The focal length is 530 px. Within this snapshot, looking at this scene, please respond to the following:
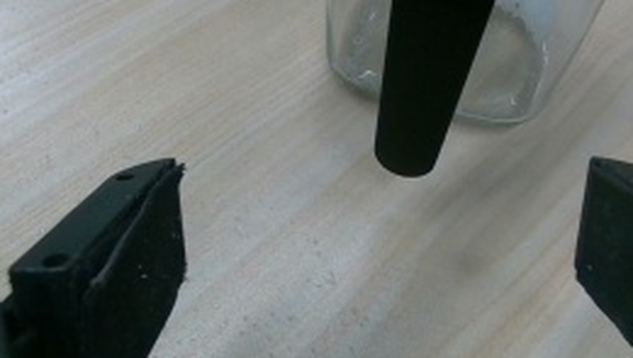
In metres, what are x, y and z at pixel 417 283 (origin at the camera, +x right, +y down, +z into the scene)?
(0.026, 0.027, 0.135)

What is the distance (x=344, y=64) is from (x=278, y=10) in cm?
4.0

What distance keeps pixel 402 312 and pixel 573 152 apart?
0.235ft

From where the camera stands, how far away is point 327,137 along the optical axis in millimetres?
160

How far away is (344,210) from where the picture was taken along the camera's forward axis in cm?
14.6

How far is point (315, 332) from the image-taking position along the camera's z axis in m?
0.130

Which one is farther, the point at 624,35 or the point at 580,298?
the point at 624,35

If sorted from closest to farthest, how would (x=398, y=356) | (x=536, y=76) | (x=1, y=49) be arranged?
(x=398, y=356) < (x=536, y=76) < (x=1, y=49)

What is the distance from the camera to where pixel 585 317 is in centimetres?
12.9

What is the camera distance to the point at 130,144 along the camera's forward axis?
0.162 meters

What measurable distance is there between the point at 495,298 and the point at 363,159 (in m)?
0.052

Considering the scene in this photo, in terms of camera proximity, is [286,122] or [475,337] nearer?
[475,337]

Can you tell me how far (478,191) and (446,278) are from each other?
0.028 m

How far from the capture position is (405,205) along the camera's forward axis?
0.482 feet

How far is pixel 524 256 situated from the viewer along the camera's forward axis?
13.7cm

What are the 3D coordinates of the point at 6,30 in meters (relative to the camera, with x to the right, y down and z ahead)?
(-0.110, -0.053, 0.189)

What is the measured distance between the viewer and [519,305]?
0.431ft
